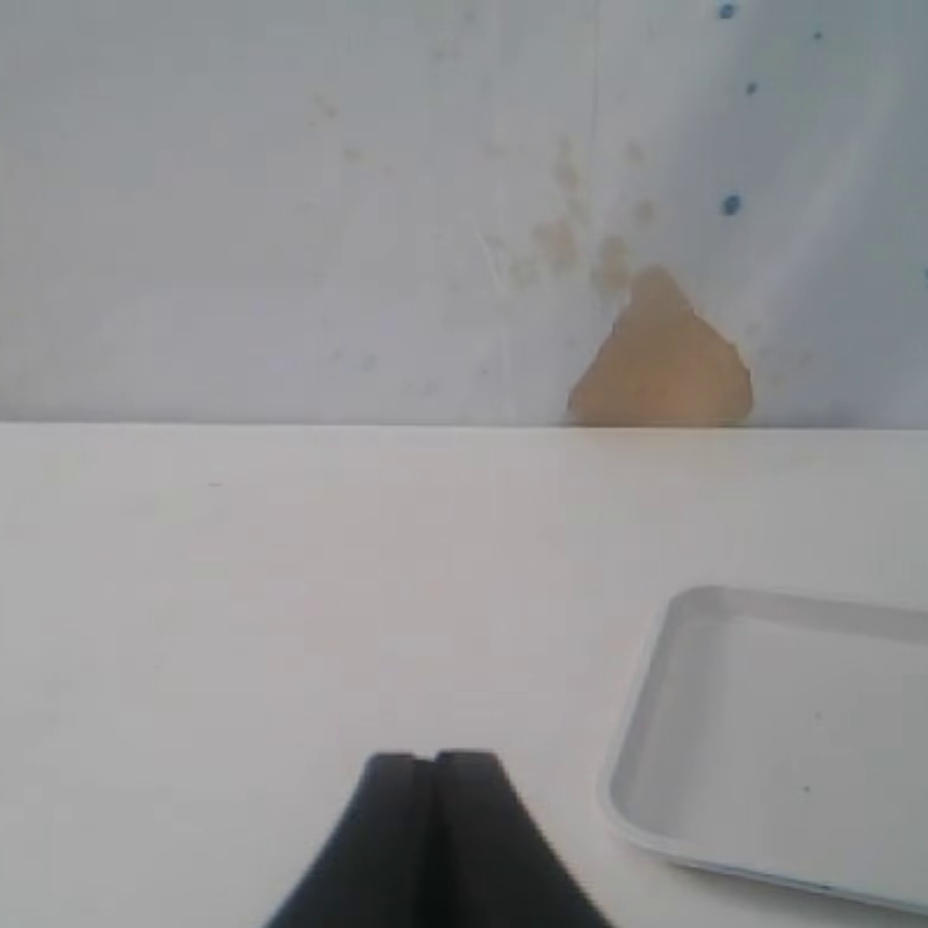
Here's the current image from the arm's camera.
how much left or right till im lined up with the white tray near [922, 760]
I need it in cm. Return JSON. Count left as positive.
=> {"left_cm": -18.5}
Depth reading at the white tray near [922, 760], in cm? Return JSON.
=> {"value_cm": 42.4}
